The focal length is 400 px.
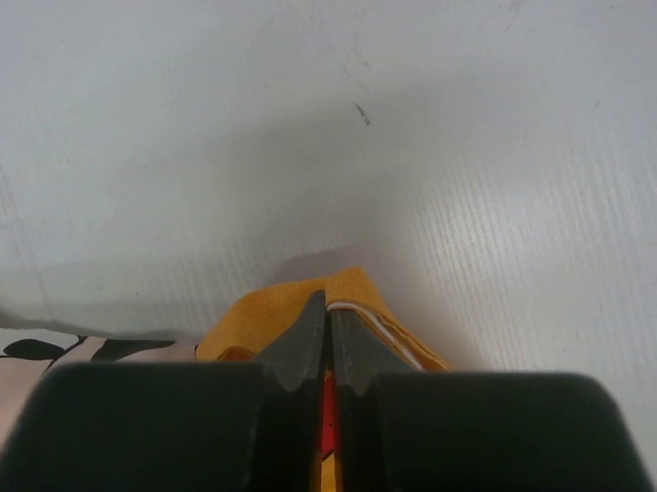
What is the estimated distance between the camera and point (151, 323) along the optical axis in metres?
0.23

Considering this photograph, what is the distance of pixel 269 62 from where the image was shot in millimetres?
208

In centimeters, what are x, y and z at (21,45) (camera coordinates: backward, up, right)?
(-22.7, 11.8, -17.6)

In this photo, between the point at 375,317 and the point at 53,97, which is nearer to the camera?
the point at 375,317

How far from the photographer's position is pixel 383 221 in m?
0.21

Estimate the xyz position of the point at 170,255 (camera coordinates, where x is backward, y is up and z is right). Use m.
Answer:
(-0.225, -0.002, -0.090)

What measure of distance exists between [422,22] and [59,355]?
26.3cm

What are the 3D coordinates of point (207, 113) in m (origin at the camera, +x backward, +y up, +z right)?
(-0.215, 0.075, -0.066)

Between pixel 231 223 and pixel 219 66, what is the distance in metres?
0.08

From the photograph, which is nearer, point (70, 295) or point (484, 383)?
point (484, 383)

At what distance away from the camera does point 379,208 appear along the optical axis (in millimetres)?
206

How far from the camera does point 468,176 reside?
199 millimetres

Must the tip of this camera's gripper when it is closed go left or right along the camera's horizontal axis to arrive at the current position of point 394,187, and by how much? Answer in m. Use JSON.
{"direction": "right", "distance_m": 0.035}

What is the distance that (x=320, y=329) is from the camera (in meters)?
0.10

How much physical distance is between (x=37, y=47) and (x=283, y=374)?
25.9cm

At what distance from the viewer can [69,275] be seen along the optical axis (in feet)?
0.77

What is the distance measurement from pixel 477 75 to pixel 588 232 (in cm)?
9.3

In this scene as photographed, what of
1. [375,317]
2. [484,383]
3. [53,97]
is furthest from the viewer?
[53,97]

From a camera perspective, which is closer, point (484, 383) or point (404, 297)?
point (484, 383)

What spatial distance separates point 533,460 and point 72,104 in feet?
0.90

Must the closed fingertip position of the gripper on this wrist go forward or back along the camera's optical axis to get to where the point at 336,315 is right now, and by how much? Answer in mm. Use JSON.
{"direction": "back", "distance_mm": 34}

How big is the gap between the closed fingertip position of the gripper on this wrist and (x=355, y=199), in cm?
7.5

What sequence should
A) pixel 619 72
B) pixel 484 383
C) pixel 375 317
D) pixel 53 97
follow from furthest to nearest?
1. pixel 53 97
2. pixel 619 72
3. pixel 375 317
4. pixel 484 383

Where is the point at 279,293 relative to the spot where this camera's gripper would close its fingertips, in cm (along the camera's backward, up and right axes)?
(-1.9, 0.0, -2.0)

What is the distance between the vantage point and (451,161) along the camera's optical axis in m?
0.20

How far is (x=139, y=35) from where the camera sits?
21.7cm

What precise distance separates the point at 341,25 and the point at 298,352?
0.18m
